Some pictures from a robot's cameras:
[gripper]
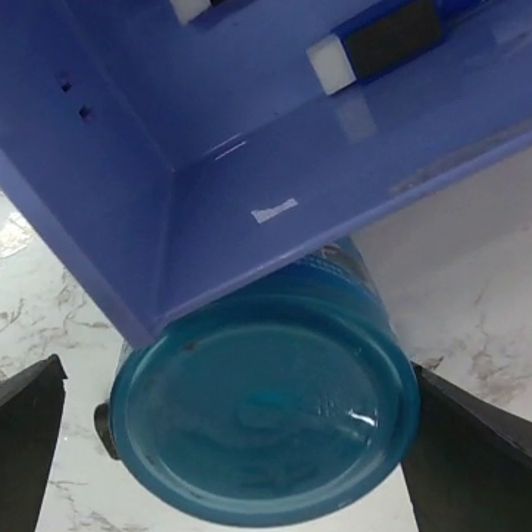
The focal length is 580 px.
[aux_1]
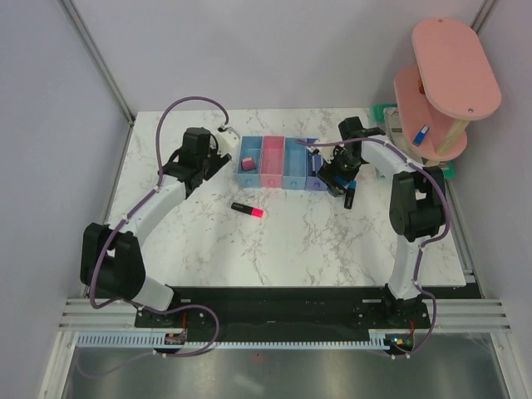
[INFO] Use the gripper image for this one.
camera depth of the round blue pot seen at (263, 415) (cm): 11.4
